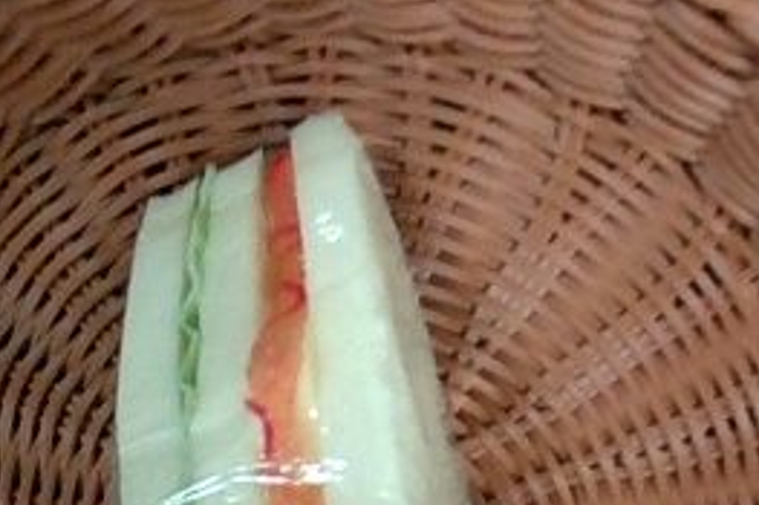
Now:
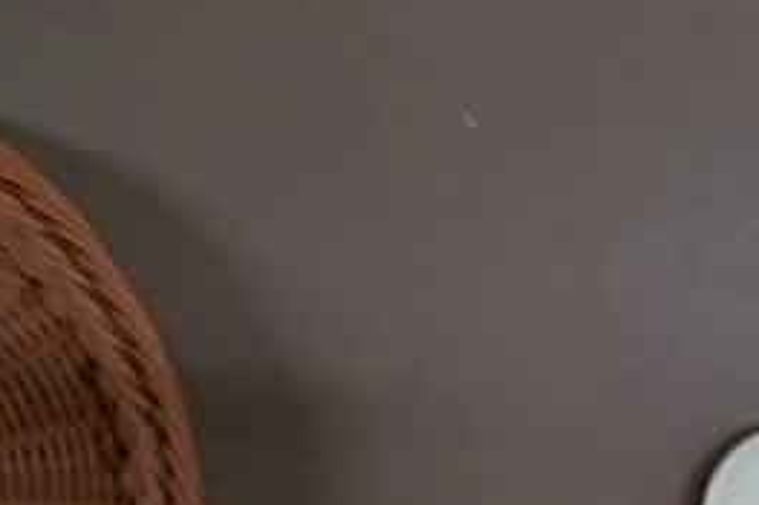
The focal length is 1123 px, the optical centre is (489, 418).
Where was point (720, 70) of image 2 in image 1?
out of view
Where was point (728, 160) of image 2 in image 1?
out of view
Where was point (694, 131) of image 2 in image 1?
out of view
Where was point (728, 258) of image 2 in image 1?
out of view
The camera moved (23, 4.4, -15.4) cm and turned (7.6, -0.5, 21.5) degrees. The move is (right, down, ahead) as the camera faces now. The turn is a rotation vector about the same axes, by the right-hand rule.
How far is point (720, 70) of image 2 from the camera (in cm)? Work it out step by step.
Match in image 1: out of view, so can't triangulate
Depth by eye ≈ 40.7 cm
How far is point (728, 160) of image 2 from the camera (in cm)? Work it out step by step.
Match in image 1: out of view, so can't triangulate
Depth by eye ≈ 41.0 cm
